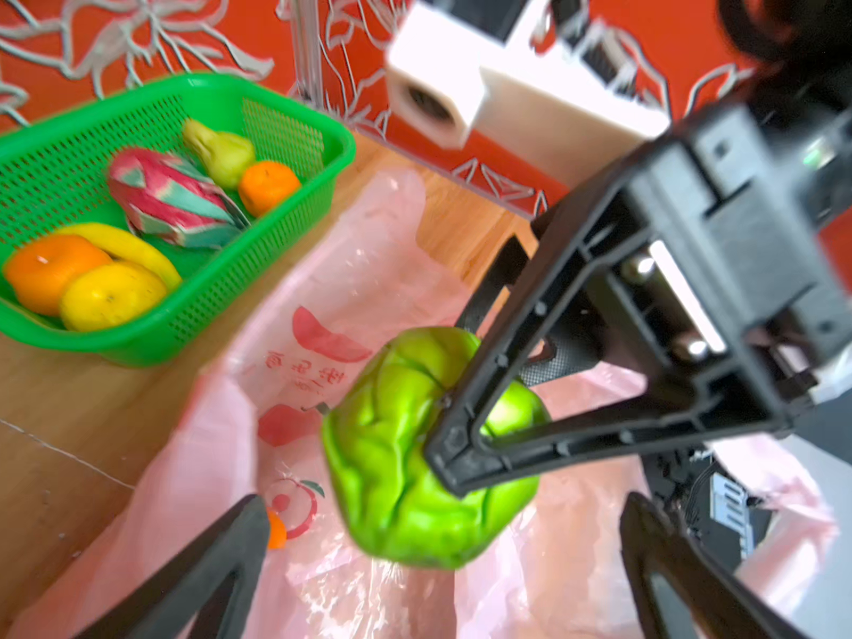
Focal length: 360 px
1. Measure the sideways offset of the orange seen at (51, 260) from the jaws.
left by 13.7 in
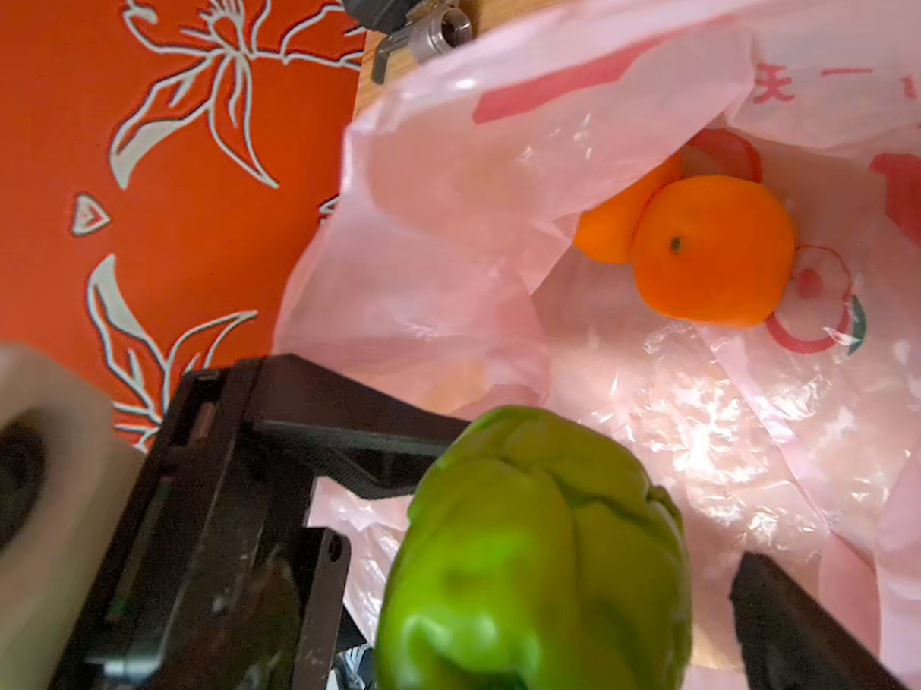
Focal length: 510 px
2. Measure the sideways offset of the round orange seen at (714, 250) from the jaws.
right by 3.4 in
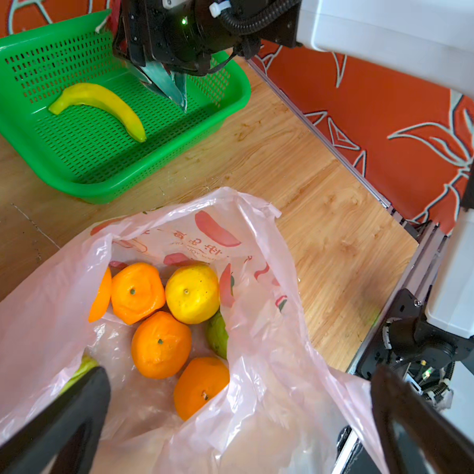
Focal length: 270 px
3. Measure the sideways offset of the plastic bag seen at (268, 427) from the jaws.
right by 1.1 in
